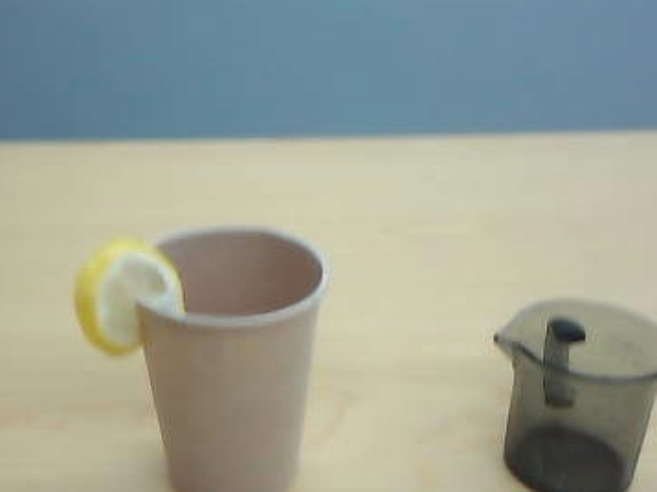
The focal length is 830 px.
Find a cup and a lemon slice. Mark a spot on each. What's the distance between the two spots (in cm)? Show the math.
Cup: at (228, 360), depth ≈ 27.8 cm
Lemon slice: at (129, 272), depth ≈ 28.4 cm
Difference in the image plane ≈ 4.5 cm
Depth difference = 28.4 - 27.8 = 0.6 cm
Total distance = sqrt(difference in the image plane^2 + depth difference^2) = sqrt(4.5^2 + 0.6^2) = 4.5 cm
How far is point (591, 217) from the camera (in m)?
0.563
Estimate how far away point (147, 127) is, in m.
0.706
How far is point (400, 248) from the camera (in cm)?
52.6
